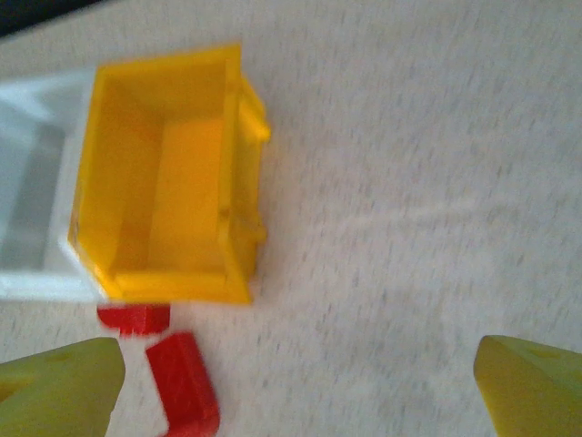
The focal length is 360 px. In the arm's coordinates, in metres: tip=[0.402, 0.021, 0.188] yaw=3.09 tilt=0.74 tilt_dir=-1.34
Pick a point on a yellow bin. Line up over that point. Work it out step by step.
Yellow bin: at (166, 227)
Spot straight below the gripper: (357, 327)
Offset right in the image ≈ -0.161 m
Offset up in the image ≈ 0.085 m
Image right, in the arm's axes = (cos(yaw), sin(yaw)) = (cos(3.09), sin(3.09)) = (-0.999, 0.052)
Image up, in the arm's axes = (-sin(yaw), cos(yaw)) = (-0.052, -0.999)
Move = offset right · image right + offset up · image up = -0.161 · (-0.999, 0.052) + 0.085 · (-0.052, -0.999) = (0.156, -0.093) m
Target = tip + move = (0.402, 0.021) + (0.156, -0.093) = (0.558, -0.072) m
Distance to move = √(0.156² + (-0.093)²) = 0.182 m
Lined up already (within 0.02 m)? 0.182 ≥ 0.02, so no
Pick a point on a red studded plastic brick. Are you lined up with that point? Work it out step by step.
Red studded plastic brick: at (180, 375)
Spot straight below the gripper: (357, 327)
Offset right in the image ≈ -0.128 m
Offset up in the image ≈ -0.034 m
Image right, in the arm's axes = (cos(yaw), sin(yaw)) = (cos(3.09), sin(3.09)) = (-0.999, 0.052)
Image up, in the arm's axes = (-sin(yaw), cos(yaw)) = (-0.052, -0.999)
Move = offset right · image right + offset up · image up = -0.128 · (-0.999, 0.052) + (-0.034) · (-0.052, -0.999) = (0.130, 0.027) m
Target = tip + move = (0.402, 0.021) + (0.130, 0.027) = (0.532, 0.048) m
Distance to move = √(0.130² + 0.027²) = 0.133 m
Lined up (within 0.02 m)? 0.133 ≥ 0.02, so no
